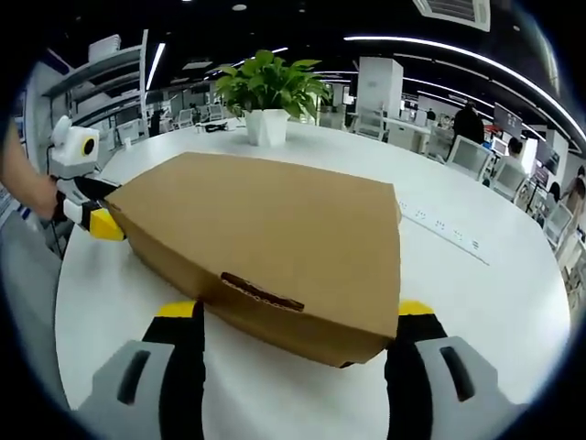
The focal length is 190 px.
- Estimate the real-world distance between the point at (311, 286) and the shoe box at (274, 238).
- roughly 3.6 centimetres
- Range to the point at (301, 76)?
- roughly 48.9 centimetres
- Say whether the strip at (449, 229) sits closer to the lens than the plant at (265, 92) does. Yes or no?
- yes
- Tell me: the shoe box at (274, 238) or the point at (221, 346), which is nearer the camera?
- the shoe box at (274, 238)
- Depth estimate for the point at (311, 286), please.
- roughly 7.9 centimetres
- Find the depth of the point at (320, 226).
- roughly 11.3 centimetres
